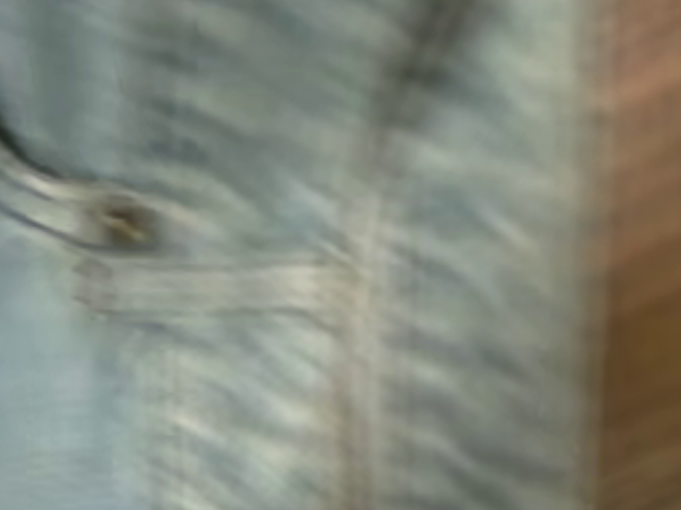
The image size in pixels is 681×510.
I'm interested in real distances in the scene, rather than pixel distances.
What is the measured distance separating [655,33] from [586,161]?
27 millimetres

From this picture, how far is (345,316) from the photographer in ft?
0.586

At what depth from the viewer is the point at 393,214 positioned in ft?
0.577

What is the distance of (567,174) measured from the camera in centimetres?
16.8

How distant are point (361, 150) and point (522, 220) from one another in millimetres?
35

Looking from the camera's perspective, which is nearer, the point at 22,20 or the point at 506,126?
the point at 506,126

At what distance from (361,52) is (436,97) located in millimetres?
18

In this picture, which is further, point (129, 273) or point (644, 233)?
point (129, 273)

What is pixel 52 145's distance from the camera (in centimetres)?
19.2

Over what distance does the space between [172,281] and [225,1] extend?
0.194ft

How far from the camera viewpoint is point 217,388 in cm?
18.5

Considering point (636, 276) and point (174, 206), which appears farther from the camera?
point (174, 206)

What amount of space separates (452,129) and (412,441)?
0.064 m

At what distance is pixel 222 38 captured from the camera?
0.600ft

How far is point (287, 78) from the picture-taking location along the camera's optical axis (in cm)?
18.0

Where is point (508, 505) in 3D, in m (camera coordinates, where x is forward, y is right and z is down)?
(0.172, 0.034, 0.051)

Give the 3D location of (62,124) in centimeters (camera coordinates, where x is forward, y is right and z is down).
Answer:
(19.1, -6.0, -2.8)

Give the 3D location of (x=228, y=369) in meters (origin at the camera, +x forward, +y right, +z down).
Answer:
(0.185, -0.024, 0.025)

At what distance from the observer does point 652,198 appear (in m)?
0.165

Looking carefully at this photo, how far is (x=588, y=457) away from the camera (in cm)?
16.9

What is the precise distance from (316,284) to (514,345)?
0.042 m
